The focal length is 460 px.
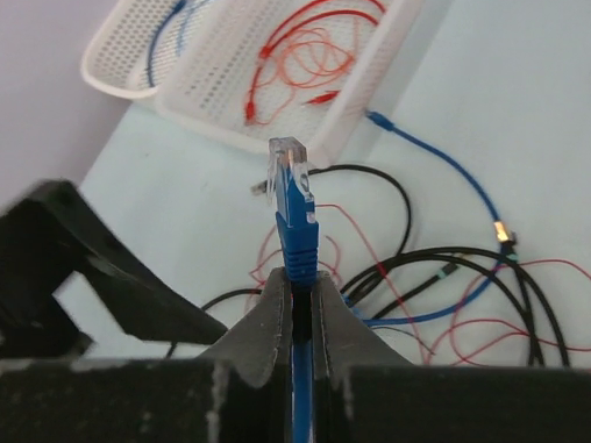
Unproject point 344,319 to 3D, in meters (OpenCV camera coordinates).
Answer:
(0.011, 0.021, 0.098)

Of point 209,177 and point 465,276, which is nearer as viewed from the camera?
point 465,276

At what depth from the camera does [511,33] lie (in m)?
0.529

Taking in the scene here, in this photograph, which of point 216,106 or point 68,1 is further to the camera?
point 68,1

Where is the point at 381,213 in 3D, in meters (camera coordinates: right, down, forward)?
(0.096, -0.009, 0.507)

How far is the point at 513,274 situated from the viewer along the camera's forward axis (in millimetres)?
421

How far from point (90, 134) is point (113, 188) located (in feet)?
0.473

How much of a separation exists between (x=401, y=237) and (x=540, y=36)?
0.285m

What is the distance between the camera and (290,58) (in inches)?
25.70

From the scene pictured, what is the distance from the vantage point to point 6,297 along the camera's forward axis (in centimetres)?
21.5

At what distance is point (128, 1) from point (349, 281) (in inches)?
24.08

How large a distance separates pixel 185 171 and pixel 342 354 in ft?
2.010

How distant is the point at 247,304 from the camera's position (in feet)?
1.736

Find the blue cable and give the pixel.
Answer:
(300, 237)

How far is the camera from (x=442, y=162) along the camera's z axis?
1.638 ft

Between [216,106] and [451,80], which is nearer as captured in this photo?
[451,80]

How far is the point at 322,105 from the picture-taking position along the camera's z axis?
23.40 inches

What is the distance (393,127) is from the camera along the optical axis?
1.754 ft
